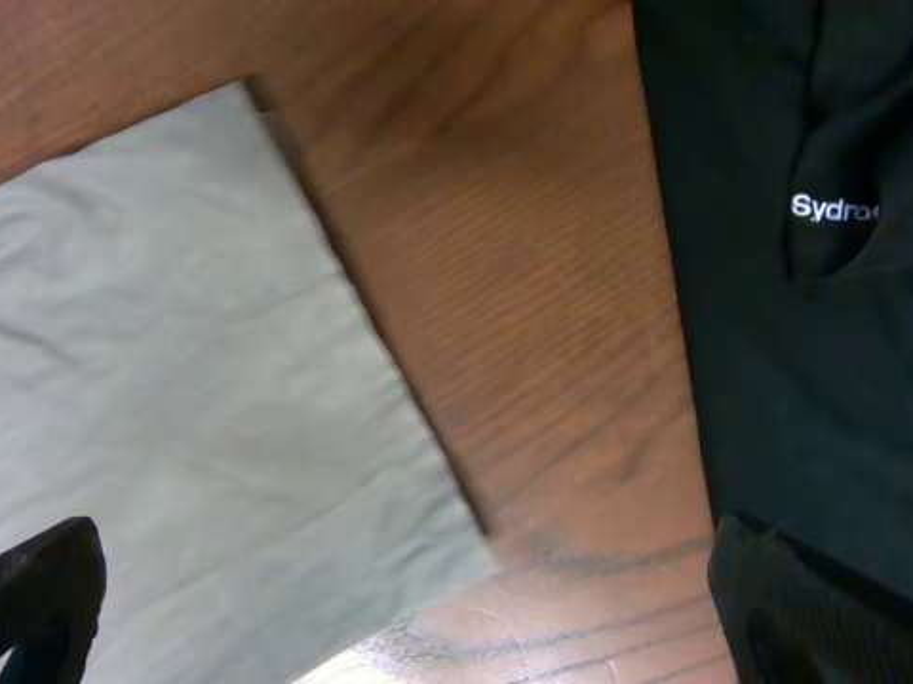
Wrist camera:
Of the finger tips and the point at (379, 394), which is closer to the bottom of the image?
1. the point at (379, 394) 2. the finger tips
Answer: 2. the finger tips
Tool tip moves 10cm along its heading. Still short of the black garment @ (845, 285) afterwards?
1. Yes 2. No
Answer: 1. Yes
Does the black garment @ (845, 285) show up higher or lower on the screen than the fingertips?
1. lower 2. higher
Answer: 2. higher
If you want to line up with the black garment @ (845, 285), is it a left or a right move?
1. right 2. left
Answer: 1. right
